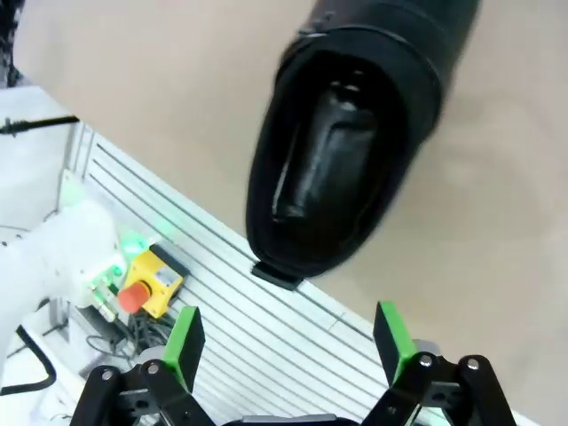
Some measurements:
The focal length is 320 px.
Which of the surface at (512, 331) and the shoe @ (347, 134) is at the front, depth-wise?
shoe @ (347, 134)
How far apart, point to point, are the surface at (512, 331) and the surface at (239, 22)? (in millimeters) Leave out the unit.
325
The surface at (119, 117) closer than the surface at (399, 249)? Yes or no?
no
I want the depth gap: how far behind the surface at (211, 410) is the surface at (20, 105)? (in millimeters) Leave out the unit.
465
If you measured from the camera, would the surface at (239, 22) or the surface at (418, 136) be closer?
surface at (418, 136)
